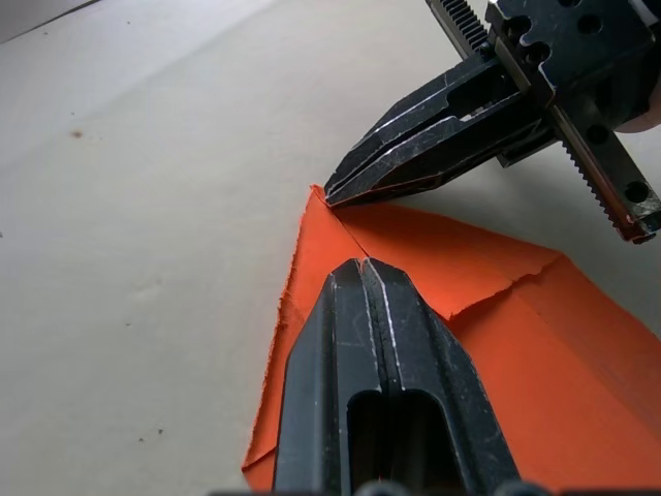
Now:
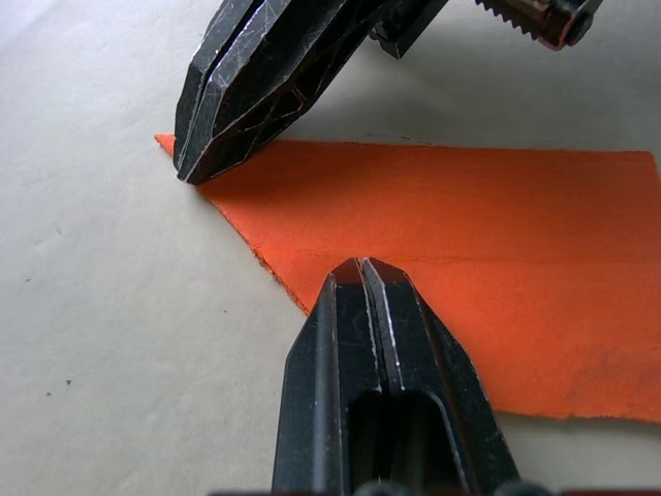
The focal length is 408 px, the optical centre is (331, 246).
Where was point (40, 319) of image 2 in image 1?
[136, 365]
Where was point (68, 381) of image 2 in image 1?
[160, 430]
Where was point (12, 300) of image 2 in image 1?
[112, 341]
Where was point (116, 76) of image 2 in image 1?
[219, 152]
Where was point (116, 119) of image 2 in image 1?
[217, 192]
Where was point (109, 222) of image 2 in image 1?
[205, 287]
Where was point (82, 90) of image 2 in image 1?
[188, 157]
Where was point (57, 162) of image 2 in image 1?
[161, 219]
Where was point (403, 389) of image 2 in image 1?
on the gripper
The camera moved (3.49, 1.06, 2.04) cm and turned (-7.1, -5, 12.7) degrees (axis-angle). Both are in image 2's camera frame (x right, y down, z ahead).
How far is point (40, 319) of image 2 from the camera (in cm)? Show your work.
Same point in image 1: (136, 365)
Lens distortion: small
Corrected for the turn = (136, 365) rotated by (7.1, 5, -12.7) degrees = (206, 342)
Shift in x = 206 - 40 = 166 px
Pixels from centre = 206 - 331 = -125 px
Depth = (focal length * move right - pixels from centre * move ahead) / shift = (408 * 3.49 - (-125) * 2.04) / 166 = (1423.92 - (-255)) / 166 = 1678.92 / 166 = 10.1 cm
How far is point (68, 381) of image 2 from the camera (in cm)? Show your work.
Same point in image 1: (160, 430)
Lens distortion: small
Corrected for the turn = (160, 430) rotated by (7.1, 5, -12.7) degrees = (243, 395)
Shift in x = 243 - 68 = 175 px
Pixels from centre = 243 - 331 = -88 px
Depth = (focal length * move right - pixels from centre * move ahead) / shift = (408 * 3.49 - (-88) * 2.04) / 175 = (1423.92 - (-179.52)) / 175 = 1603.44 / 175 = 9.2 cm
